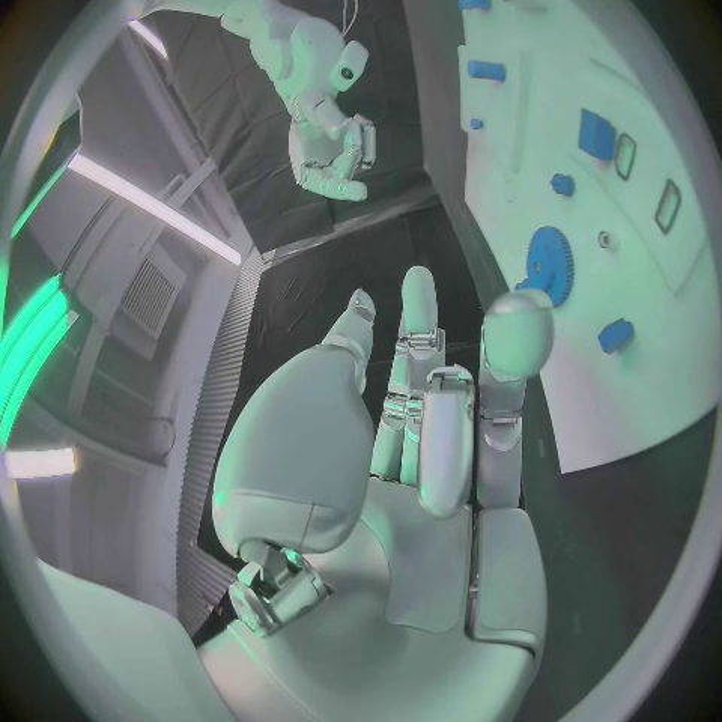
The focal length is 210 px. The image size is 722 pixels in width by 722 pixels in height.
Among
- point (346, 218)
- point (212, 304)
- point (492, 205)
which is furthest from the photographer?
point (212, 304)

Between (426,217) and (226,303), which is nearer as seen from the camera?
(426,217)

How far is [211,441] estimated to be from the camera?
1.012 m

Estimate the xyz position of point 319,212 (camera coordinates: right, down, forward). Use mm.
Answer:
(-275, -749, 1110)

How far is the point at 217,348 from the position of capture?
1.327m

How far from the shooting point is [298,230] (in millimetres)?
1187

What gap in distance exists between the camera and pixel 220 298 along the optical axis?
5.077 feet

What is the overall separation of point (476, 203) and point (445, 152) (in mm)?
187

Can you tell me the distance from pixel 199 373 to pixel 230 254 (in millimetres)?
863

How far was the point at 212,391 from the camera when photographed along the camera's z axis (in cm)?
116.6

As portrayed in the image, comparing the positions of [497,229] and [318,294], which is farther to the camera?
[318,294]

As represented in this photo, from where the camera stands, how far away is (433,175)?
511 mm

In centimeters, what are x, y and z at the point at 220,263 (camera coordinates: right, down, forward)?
(-148.3, -82.9, 170.0)

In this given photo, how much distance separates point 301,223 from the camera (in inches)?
45.26

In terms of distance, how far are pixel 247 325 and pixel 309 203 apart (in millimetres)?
748

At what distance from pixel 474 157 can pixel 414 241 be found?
2.413ft

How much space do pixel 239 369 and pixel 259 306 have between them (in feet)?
1.224

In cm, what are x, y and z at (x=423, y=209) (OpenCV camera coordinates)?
(33.6, -70.2, 100.3)

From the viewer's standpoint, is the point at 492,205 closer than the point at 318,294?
Yes

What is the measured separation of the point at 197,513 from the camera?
860mm

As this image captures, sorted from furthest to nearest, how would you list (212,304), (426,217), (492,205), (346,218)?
(212,304)
(346,218)
(426,217)
(492,205)

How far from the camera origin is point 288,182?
95.0 centimetres

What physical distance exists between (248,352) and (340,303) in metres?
0.639
